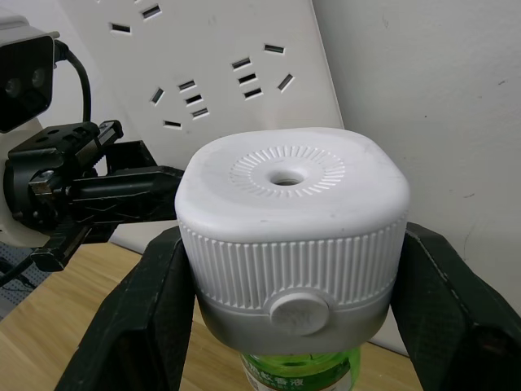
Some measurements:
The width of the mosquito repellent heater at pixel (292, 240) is 5.0 cm.
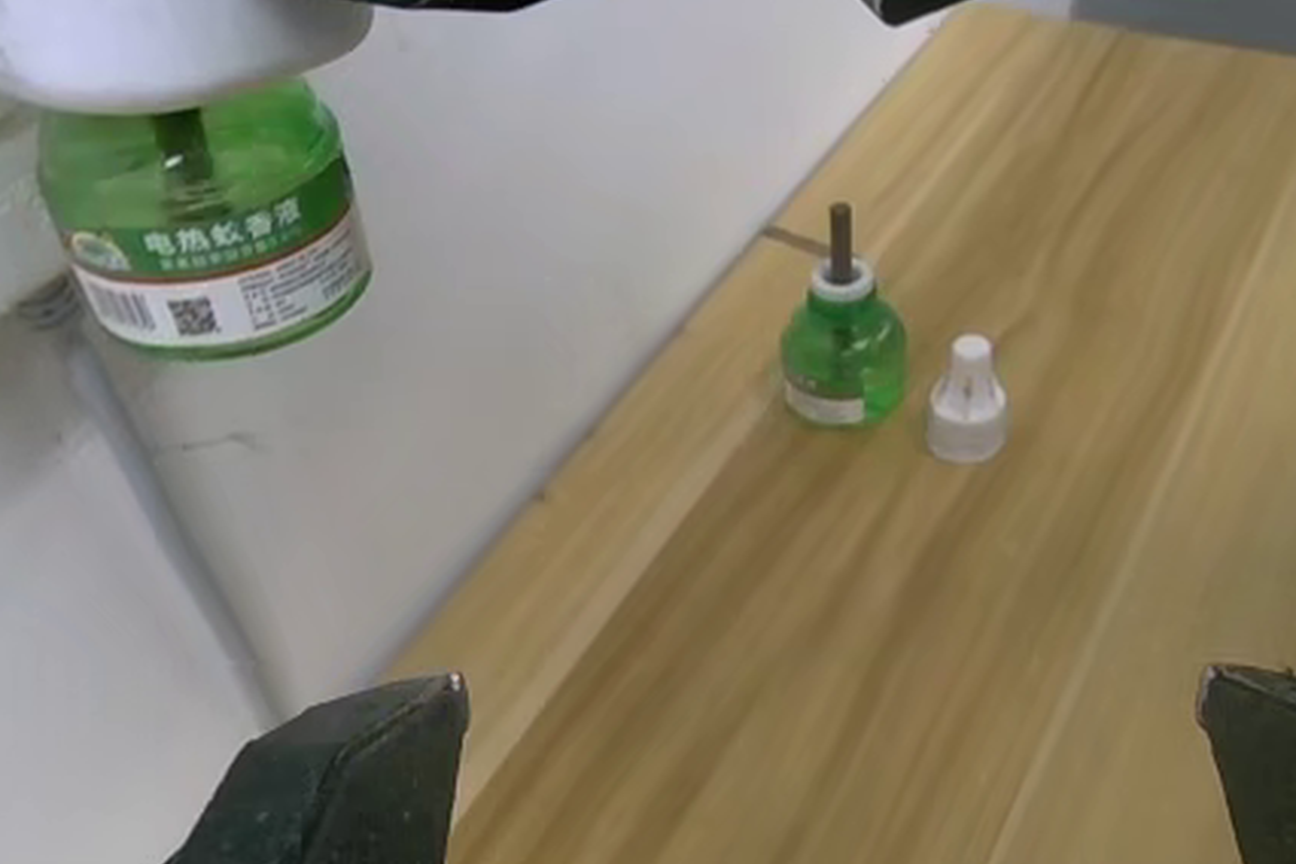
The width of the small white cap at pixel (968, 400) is 2.7 cm.
